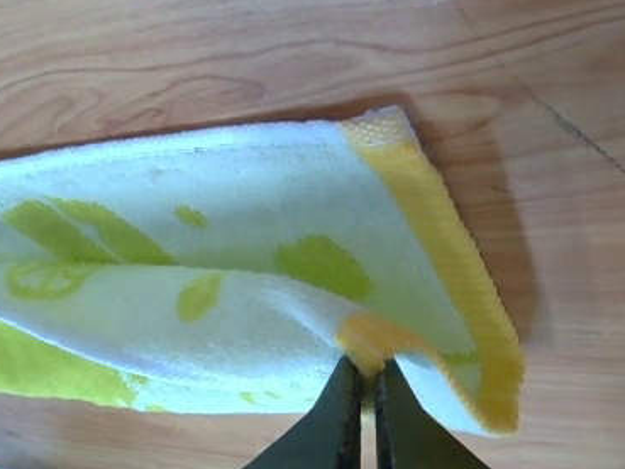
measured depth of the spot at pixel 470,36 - 119 millimeters
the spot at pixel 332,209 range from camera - 167 millimeters
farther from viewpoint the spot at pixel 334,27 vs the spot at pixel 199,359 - the spot at pixel 199,359
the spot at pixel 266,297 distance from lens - 172 millimeters
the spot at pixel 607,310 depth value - 172 millimeters
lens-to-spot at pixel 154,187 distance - 185 millimeters
